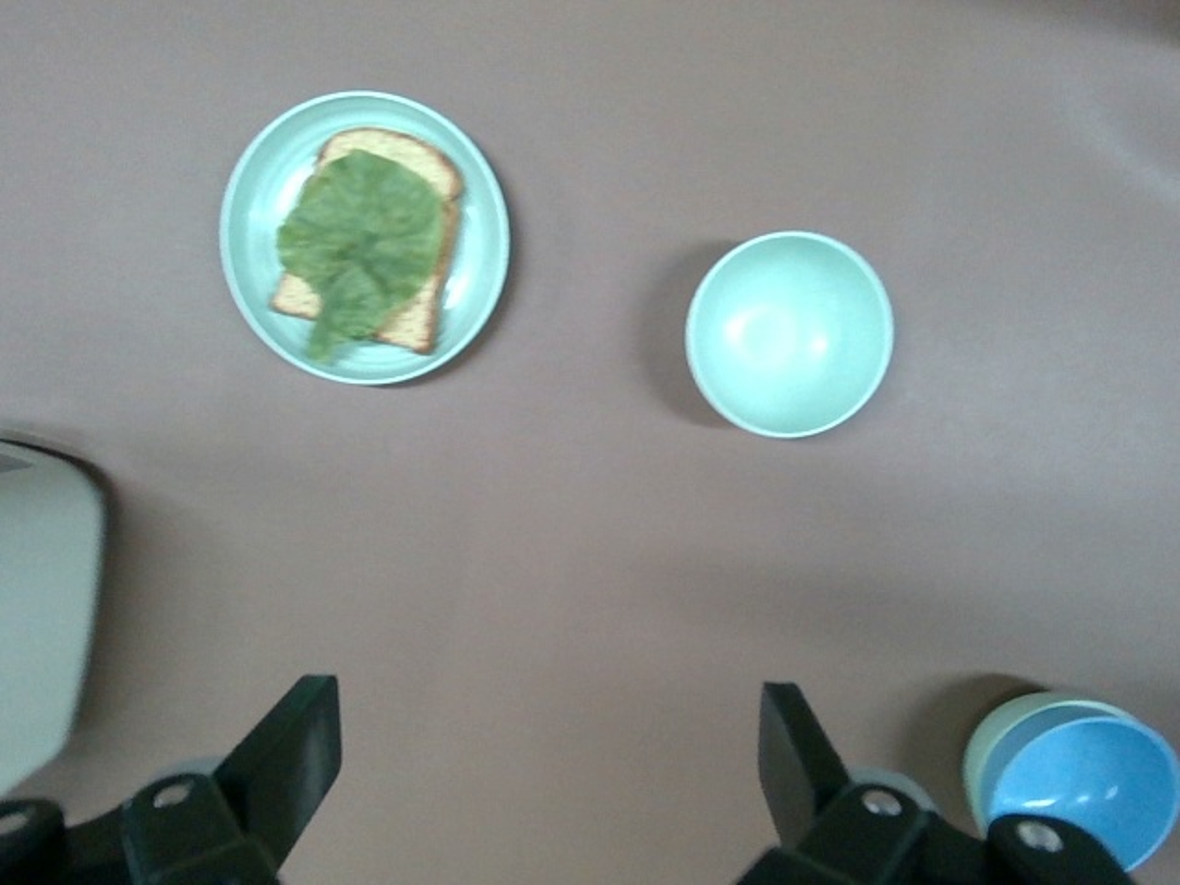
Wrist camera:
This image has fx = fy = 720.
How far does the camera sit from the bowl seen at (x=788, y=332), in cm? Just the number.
51.1
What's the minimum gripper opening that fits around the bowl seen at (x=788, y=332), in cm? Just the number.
13.9
